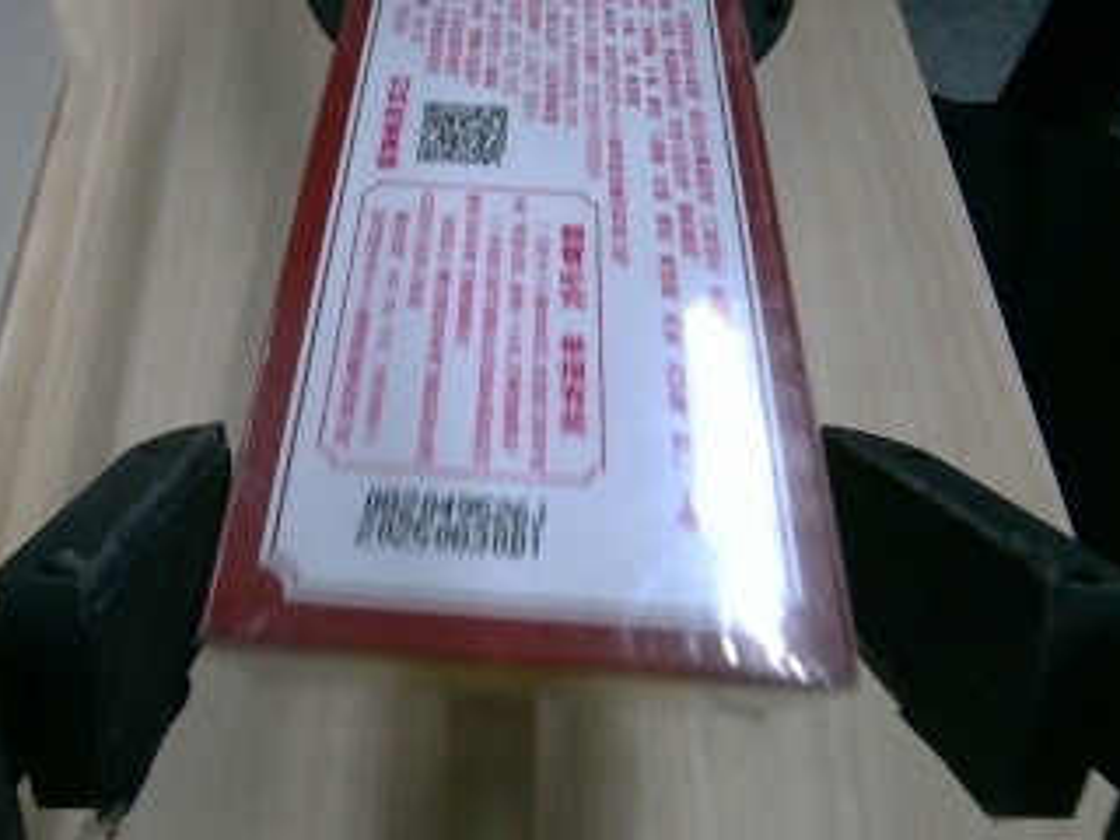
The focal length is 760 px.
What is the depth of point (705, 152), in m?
0.102
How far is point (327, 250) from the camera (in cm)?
9.4
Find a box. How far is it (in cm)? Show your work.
Position in the image: (530, 502)
Edges: (274, 317), (798, 345)
Span in the image = sqrt((798 - 274)^2 + (345 - 317)^2) = 525 px
Real span: about 6.2 cm
Depth = focal length * real span / span in the image = 760 * 6.2 / 525 = 9.0 cm
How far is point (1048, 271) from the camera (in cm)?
28.0
